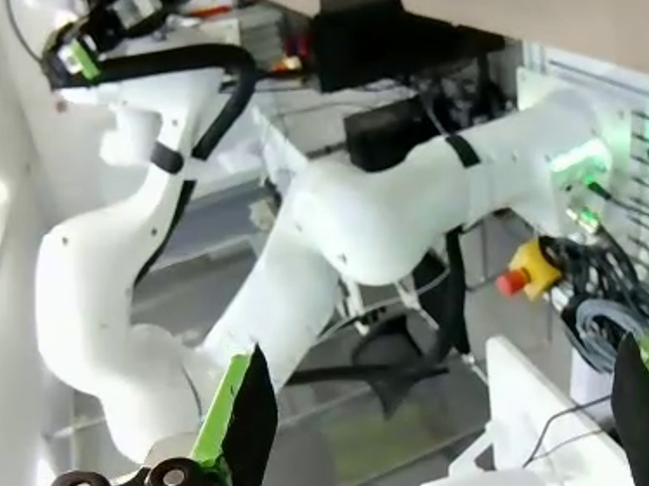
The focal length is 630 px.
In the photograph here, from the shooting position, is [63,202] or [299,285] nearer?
[299,285]

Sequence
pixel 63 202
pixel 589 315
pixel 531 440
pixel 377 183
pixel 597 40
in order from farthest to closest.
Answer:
pixel 63 202
pixel 531 440
pixel 589 315
pixel 377 183
pixel 597 40

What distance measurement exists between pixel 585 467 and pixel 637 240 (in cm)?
38.7

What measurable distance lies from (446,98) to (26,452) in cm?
284.6

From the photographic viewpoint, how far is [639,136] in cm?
69.7

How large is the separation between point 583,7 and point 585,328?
20.53 inches

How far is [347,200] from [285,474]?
2.933 metres

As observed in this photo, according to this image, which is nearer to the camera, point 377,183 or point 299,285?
point 377,183

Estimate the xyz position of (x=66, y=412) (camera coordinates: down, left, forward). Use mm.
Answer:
(1115, 1692, 3863)

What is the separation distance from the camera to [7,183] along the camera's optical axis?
4.399m

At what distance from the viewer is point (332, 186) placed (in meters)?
0.690

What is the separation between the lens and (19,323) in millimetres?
3804

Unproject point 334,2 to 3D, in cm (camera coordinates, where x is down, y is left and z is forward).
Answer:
(-68.5, -1.9, 174.4)

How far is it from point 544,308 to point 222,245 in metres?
3.058

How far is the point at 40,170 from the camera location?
18.042 feet

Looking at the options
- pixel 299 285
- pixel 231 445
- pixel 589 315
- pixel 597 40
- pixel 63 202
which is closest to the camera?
pixel 231 445

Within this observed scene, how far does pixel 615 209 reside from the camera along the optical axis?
74.9cm

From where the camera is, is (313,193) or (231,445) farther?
(313,193)

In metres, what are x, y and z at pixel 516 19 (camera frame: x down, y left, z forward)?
(-0.235, -0.200, 0.626)

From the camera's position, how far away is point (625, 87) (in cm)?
69.5

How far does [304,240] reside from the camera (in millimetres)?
744

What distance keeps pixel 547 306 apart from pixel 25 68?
4.696m

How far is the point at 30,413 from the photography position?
11.125 ft
